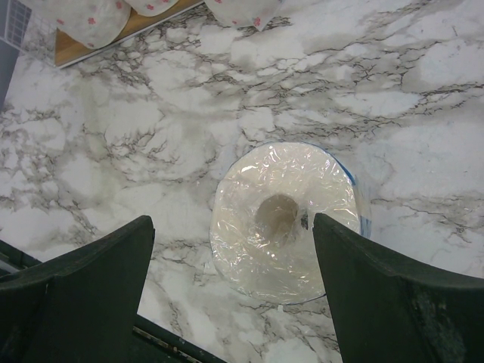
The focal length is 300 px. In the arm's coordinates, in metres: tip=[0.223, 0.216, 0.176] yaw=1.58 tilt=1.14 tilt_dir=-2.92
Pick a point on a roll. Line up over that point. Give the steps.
Roll: pixel (287, 219)
Spot straight below the gripper: (270, 229)
Offset right in the image ≈ 0.012 m
Offset up in the image ≈ 0.006 m
Image right, in the arm's axes = (cos(yaw), sin(yaw)) = (cos(1.58), sin(1.58)) = (-0.009, 1.000)
Image up, in the arm's axes = (-sin(yaw), cos(yaw)) = (-1.000, -0.009)
Move = offset right × image right + offset up × image up = 0.012 × (-0.009, 1.000) + 0.006 × (-1.000, -0.009) = (-0.006, 0.012) m
New position = tip + move = (0.223, 0.216) + (-0.006, 0.012) = (0.217, 0.228) m
Distance to move = √((-0.006)² + 0.012²) = 0.013 m
Lined up before the move (within 0.02 m)? 0.013 < 0.02, so yes
